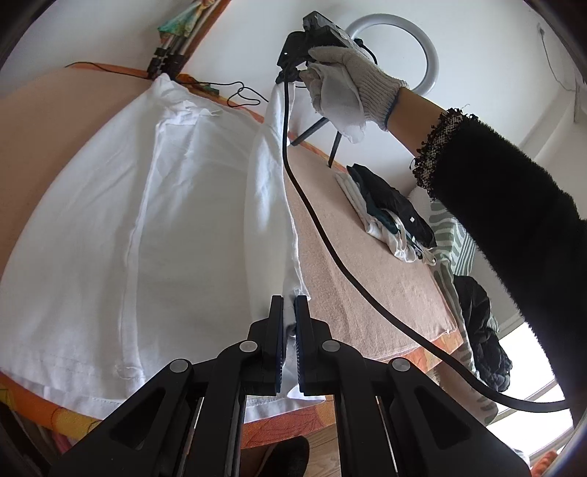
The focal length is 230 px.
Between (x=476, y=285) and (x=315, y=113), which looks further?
(x=476, y=285)

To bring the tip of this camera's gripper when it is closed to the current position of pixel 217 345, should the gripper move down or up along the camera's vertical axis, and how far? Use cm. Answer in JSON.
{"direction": "down", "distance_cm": 2.9}

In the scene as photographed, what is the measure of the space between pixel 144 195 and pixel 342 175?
1.485 feet

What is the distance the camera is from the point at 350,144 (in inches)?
26.16

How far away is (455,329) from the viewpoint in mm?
449

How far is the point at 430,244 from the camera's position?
489 mm

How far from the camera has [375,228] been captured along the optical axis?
0.42 m

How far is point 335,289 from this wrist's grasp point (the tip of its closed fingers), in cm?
12.0

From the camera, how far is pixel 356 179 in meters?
0.50

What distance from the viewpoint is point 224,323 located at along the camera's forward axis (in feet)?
0.46

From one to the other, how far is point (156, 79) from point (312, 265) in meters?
0.44

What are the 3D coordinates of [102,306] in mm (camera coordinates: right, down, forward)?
(-106, 36, 91)

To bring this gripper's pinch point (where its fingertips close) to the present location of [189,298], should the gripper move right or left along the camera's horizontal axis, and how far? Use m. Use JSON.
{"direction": "left", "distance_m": 0.065}

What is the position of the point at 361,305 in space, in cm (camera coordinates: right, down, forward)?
(8.4, 7.2, 25.2)

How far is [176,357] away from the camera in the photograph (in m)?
0.10

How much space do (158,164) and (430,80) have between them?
585mm

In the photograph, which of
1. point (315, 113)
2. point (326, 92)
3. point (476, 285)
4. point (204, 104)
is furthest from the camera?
point (476, 285)

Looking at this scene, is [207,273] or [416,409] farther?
[207,273]

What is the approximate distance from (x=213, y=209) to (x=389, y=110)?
207 millimetres

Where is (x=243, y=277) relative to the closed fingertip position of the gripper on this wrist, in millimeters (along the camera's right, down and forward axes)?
(-36, -8, 43)

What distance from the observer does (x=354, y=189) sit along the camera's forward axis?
1.545 feet

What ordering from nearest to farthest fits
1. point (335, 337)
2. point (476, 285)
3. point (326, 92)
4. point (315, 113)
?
point (335, 337) → point (326, 92) → point (315, 113) → point (476, 285)

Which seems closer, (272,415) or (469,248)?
(272,415)

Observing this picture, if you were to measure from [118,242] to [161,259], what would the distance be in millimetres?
34

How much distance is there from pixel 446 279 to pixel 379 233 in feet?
1.51

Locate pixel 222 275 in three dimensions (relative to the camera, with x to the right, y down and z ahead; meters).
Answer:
(-0.050, 0.024, 0.162)

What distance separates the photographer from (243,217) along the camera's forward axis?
0.715ft
